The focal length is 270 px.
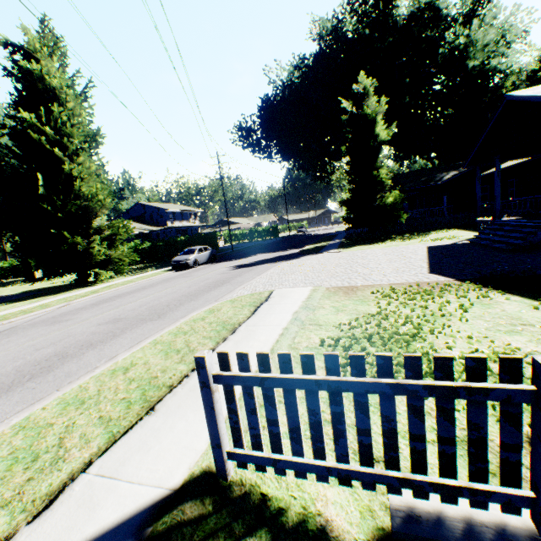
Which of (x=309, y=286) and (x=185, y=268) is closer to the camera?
(x=309, y=286)

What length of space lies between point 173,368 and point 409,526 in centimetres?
400

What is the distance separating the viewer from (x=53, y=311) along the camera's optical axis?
1225 cm

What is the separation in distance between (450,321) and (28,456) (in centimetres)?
704

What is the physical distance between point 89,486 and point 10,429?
2.11 meters

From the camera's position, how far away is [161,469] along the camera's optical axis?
2.75 meters

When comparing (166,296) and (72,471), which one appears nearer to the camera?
(72,471)

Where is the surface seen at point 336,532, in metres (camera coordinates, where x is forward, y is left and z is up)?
(2.23, -0.55, -2.16)

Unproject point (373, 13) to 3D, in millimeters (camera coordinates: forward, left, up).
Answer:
(43062, -16350, 40842)

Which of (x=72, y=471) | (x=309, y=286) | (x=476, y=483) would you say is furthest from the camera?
(x=309, y=286)

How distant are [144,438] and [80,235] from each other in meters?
22.6

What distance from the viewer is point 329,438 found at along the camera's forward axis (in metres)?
3.04

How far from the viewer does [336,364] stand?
7.07ft

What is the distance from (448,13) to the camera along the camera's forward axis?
37812mm

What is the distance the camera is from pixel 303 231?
217 ft

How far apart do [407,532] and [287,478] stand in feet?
3.49

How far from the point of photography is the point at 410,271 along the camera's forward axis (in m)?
10.2

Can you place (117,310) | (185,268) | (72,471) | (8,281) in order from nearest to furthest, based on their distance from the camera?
(72,471), (117,310), (185,268), (8,281)

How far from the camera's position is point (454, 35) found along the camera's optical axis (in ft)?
139

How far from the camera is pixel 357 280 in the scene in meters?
10.1

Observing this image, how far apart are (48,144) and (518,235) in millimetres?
27456

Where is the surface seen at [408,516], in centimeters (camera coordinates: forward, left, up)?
(209, -107, -190)

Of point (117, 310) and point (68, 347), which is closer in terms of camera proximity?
point (68, 347)
